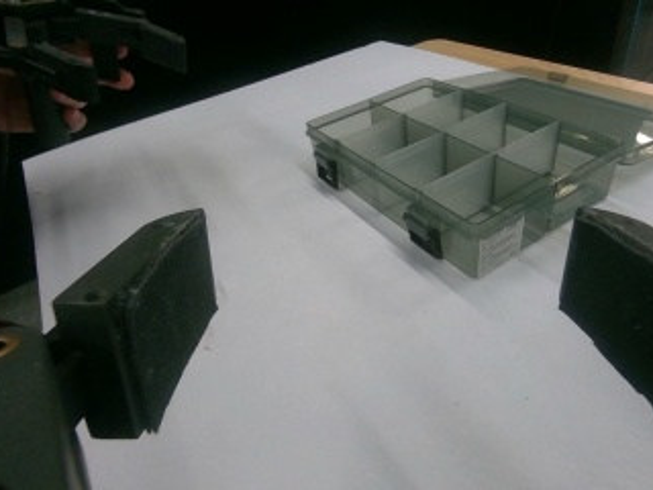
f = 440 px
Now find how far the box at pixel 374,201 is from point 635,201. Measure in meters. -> ~0.173 metres
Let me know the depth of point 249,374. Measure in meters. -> ~0.230 metres
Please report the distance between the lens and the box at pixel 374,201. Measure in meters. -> ~0.319 metres
